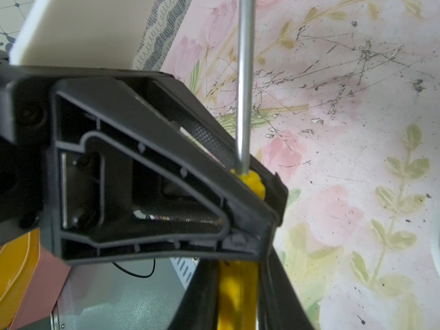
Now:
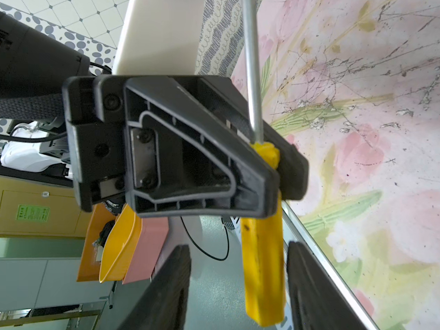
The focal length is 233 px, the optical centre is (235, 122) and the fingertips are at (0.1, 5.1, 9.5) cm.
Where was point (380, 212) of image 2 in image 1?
[299, 208]
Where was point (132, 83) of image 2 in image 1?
[68, 88]
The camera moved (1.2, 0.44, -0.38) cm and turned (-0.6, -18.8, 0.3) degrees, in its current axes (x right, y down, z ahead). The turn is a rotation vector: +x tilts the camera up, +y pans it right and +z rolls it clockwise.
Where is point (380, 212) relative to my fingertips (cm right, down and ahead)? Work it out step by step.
In image 1: (299, 208)
Lens distortion: small
Corrected for the turn = (299, 208) rotated by (0.6, 18.8, -0.3) degrees = (393, 219)
Shift in x = 393 - 380 = 13 px
Pixels from centre = 393 - 235 = 158 px
Depth = (focal length * move right - pixels from centre * move ahead) / shift = (233 * 1.2 - 158 * (-0.38)) / 13 = (279.6 - (-60.04)) / 13 = 339.64 / 13 = 26.1 cm
Right of the camera: about 16.2 cm
Down from the camera: about 9.4 cm
Offset = (right, down, depth) - fingertips = (16.2, 9.4, 26.1) - (0.1, 5.1, 9.5) = (16.1, 4.3, 16.6) cm
Is that point where the fingertips would close? no
